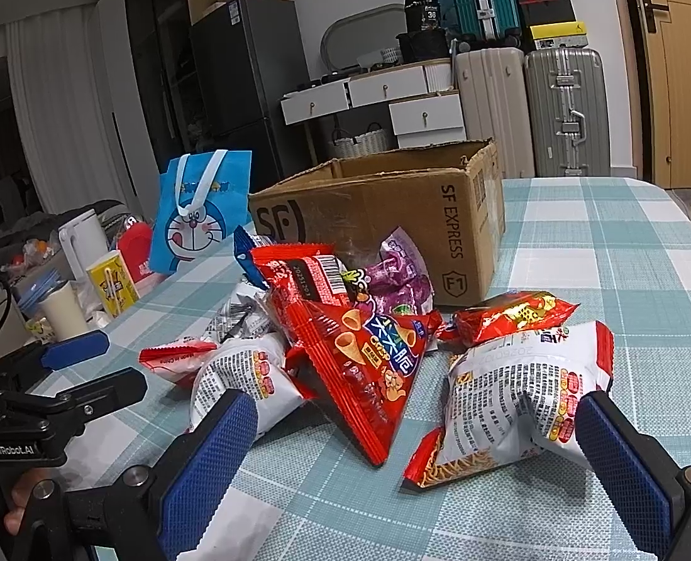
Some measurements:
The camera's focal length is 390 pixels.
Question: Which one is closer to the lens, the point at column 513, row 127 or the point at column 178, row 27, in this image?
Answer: the point at column 513, row 127

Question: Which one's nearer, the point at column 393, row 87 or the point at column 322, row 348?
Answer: the point at column 322, row 348

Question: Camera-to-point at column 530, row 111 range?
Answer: approx. 1.71 metres

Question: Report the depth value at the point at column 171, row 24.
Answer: approx. 2.36 metres

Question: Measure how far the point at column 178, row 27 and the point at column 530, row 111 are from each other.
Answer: approx. 2.65 metres

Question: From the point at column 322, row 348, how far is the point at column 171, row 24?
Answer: approx. 3.31 metres

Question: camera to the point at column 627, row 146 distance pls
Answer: approx. 1.91 metres

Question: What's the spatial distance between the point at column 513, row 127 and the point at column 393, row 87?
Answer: approx. 0.72 metres

